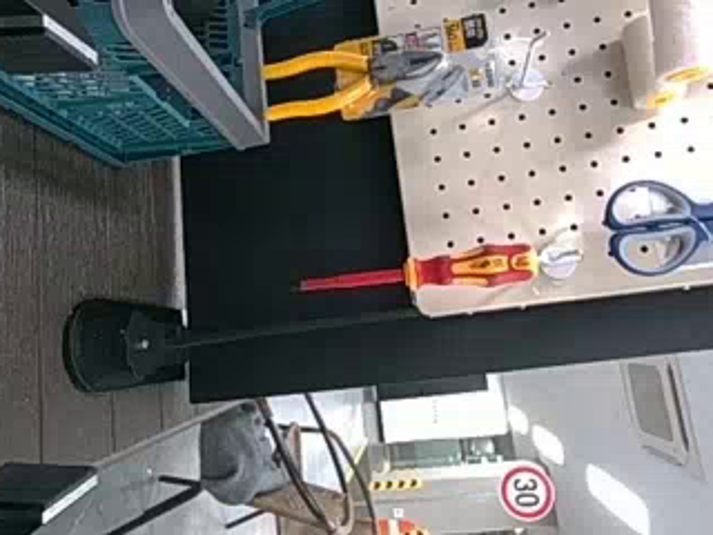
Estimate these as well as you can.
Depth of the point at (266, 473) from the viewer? 1284 mm
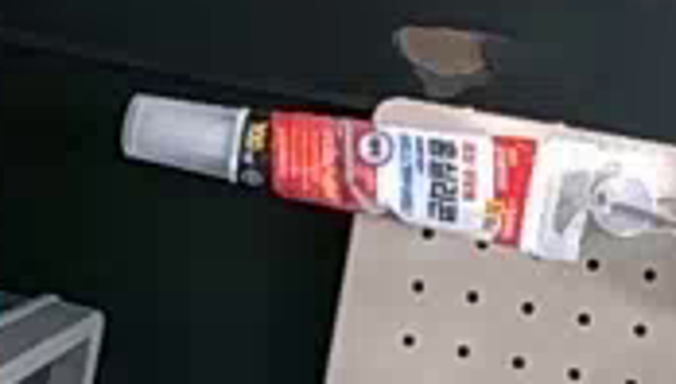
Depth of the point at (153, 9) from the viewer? 536 mm
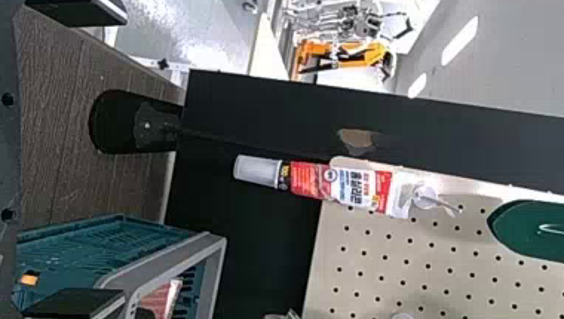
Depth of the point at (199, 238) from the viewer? 383 mm
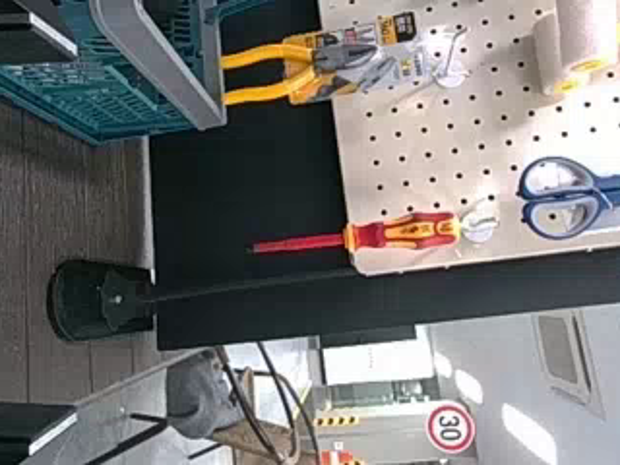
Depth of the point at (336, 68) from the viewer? 409 mm
